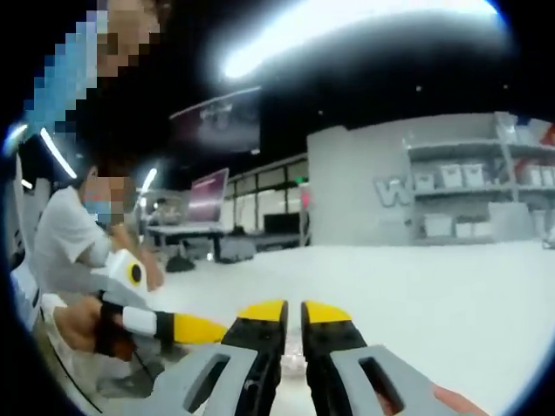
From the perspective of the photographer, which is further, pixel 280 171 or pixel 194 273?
pixel 280 171

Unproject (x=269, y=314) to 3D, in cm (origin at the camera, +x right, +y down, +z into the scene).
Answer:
(-0.5, 5.6, 8.7)

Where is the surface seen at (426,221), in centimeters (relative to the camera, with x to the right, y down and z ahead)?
(180.8, 14.2, 171.4)

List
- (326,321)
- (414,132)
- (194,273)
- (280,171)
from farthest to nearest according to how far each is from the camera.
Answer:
(280,171) → (414,132) → (194,273) → (326,321)

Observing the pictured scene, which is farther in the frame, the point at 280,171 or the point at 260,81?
the point at 280,171

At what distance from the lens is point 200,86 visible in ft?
7.05

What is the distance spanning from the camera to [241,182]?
526.0 cm

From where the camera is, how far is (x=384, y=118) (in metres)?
2.42

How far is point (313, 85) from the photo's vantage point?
92.61 inches

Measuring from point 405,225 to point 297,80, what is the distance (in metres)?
2.61

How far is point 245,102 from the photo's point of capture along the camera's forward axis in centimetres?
75.8

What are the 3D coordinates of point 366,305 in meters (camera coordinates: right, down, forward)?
(0.159, 0.175, 0.269)

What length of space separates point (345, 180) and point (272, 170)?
210.6cm

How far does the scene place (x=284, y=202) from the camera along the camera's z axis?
4.15 meters

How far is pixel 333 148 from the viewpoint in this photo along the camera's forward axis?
3.04 meters

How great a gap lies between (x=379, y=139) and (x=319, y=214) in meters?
1.63

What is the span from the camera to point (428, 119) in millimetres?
1912

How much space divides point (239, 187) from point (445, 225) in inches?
194.89

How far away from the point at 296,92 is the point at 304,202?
76.78 inches

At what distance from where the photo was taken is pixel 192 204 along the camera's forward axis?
0.92 meters

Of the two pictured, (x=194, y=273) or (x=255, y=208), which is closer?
(x=194, y=273)

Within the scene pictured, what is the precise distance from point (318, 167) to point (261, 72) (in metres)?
1.92

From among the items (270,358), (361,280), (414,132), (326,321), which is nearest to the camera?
(270,358)
